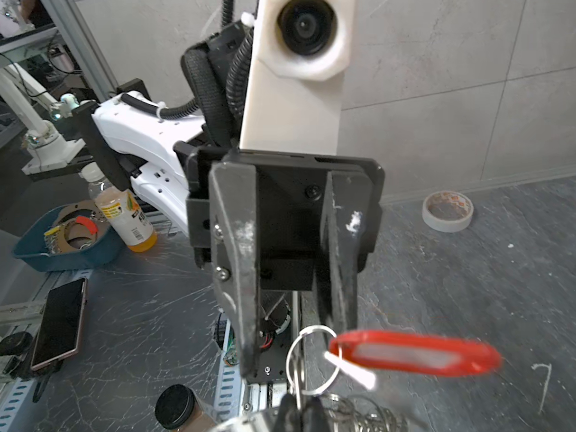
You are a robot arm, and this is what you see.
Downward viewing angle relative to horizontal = 40°
